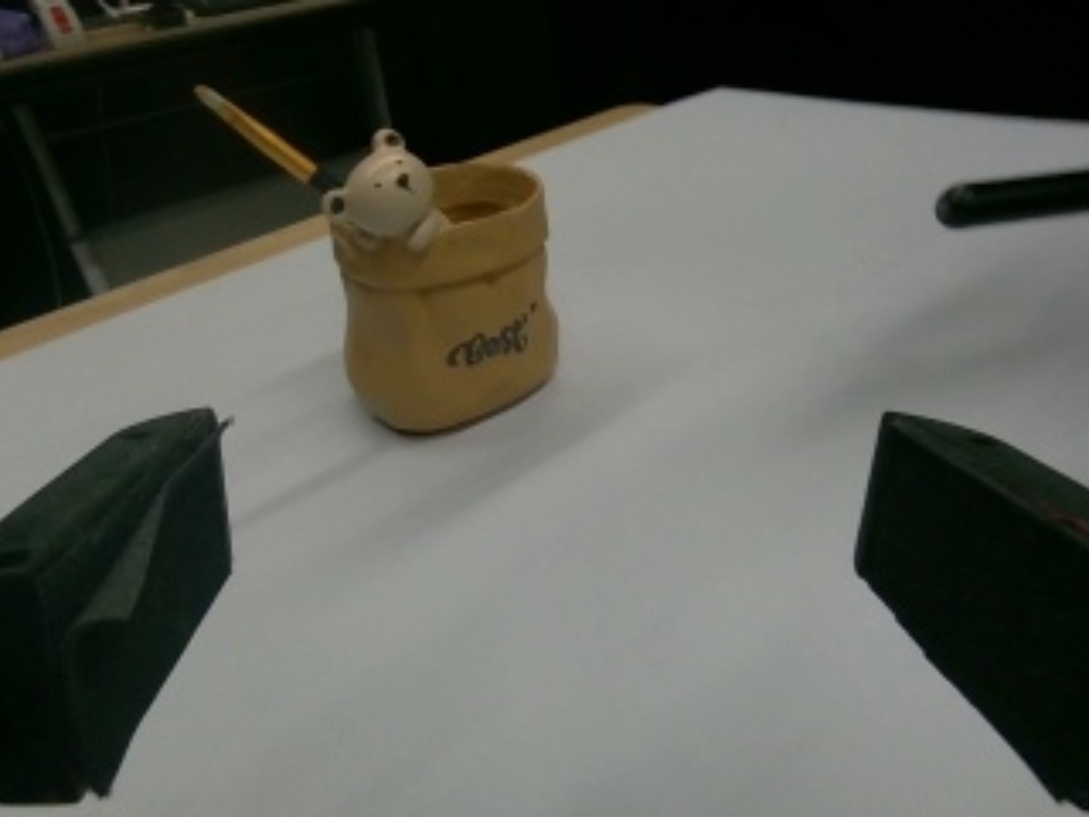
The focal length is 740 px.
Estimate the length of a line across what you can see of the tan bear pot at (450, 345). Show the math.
Actual size ≈ 10.2 cm
Edges: (435, 169), (458, 427)
Size in the image = √((458 - 435)² + (427 - 169)²) = 259 px
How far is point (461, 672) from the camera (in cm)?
18.8
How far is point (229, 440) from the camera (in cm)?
29.2
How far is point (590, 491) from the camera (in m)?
0.239
